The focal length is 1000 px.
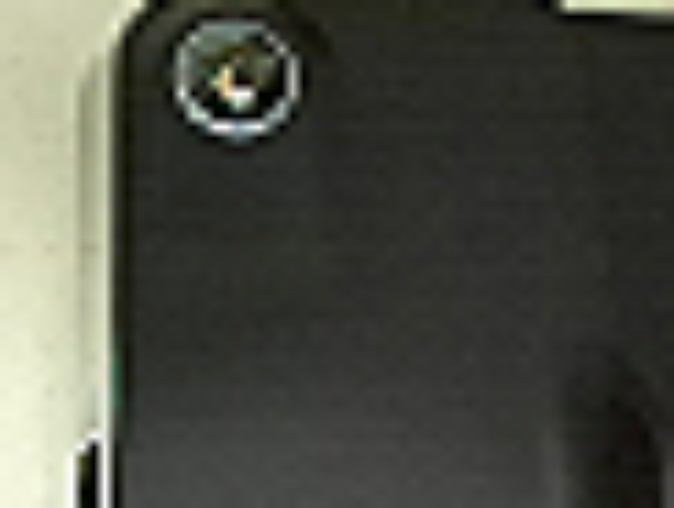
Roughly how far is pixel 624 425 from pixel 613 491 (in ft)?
0.098

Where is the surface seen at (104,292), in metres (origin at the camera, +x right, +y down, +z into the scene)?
(-0.094, 0.016, 0.448)

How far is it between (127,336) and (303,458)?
0.089m

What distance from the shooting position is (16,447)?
717mm

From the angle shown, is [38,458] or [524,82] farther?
[38,458]

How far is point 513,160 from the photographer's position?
0.472 meters

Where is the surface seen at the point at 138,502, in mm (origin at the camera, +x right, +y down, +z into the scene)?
(-77, 100, 431)

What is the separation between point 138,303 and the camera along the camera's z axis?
0.447 metres

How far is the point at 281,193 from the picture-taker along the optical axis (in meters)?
0.460

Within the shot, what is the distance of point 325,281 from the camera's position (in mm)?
454

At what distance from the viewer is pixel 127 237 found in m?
0.451

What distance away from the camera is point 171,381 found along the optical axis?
1.448 feet

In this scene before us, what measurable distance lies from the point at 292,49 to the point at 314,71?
0.046 ft

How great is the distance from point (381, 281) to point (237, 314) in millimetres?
63

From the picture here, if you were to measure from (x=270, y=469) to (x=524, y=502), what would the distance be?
108 millimetres

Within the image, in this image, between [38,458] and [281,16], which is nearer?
[281,16]

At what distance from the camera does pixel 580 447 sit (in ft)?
1.413

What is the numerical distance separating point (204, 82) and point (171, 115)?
0.020 metres

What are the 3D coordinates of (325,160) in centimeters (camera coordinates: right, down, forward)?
(-0.4, -4.3, 46.5)

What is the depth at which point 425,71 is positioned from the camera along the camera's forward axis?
0.479 m
